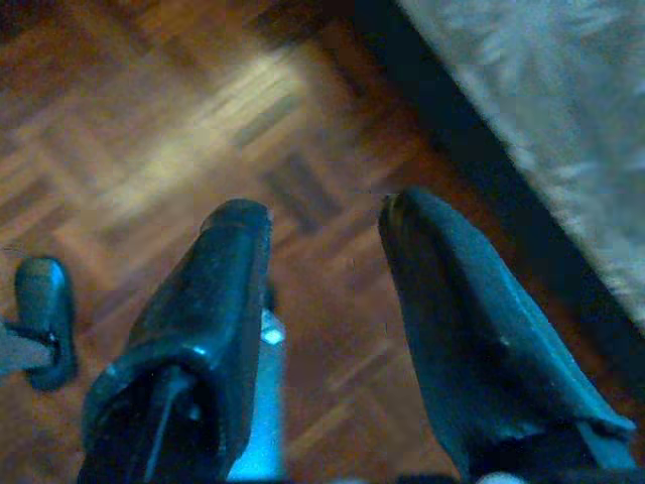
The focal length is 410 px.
Ranking the surface at 349,353 and the surface at 430,210 by depth, the farther comes out as the surface at 349,353.
Measured from the camera, the surface at 318,441 is 70.8 cm away.
Looking at the surface at 509,36 and the surface at 365,305, the camera sits closer to the surface at 509,36.
In the real scene, the surface at 256,78 and the surface at 365,305 are separated by 41.0 cm, point to point.
The distance between the lens and the surface at 99,171 is 62.3 cm.
From the viewpoint of this photo, the surface at 256,78 is 63.2 cm away.
